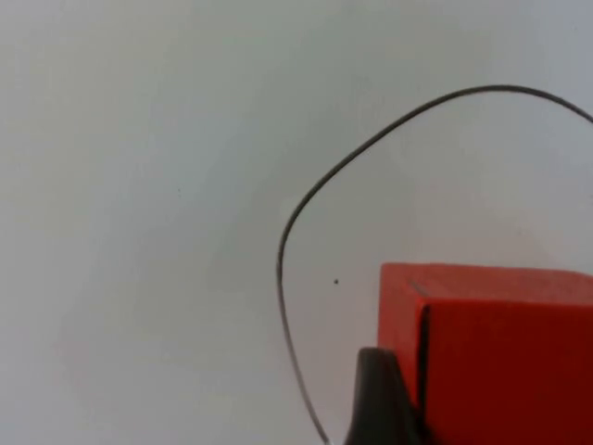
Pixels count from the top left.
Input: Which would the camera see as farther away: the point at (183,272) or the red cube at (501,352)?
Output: The point at (183,272)
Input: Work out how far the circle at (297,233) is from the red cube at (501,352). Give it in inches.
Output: 2.7 in
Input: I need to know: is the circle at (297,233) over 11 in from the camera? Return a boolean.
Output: False
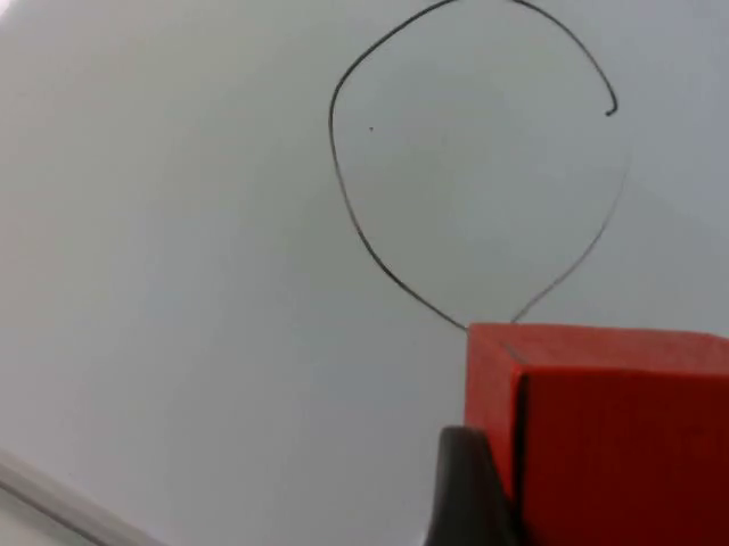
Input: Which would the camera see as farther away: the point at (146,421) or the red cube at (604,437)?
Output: The point at (146,421)
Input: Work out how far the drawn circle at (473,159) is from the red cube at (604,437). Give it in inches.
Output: 6.8 in
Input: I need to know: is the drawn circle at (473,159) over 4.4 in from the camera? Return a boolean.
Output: True
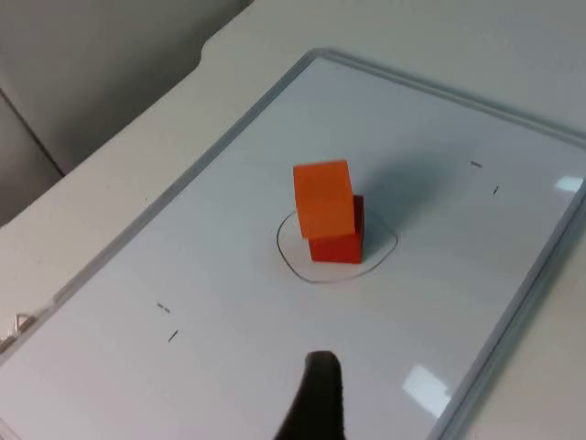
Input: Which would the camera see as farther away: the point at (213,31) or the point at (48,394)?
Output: The point at (213,31)
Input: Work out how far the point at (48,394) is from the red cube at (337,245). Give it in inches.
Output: 11.8 in
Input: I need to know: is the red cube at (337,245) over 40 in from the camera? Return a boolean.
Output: False
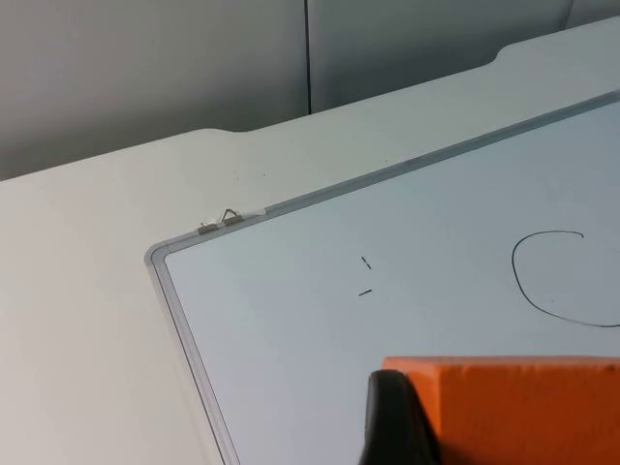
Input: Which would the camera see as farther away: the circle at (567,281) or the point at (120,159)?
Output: The point at (120,159)
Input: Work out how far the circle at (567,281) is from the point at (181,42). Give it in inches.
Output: 18.6 in
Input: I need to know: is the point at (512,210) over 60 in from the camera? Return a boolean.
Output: False
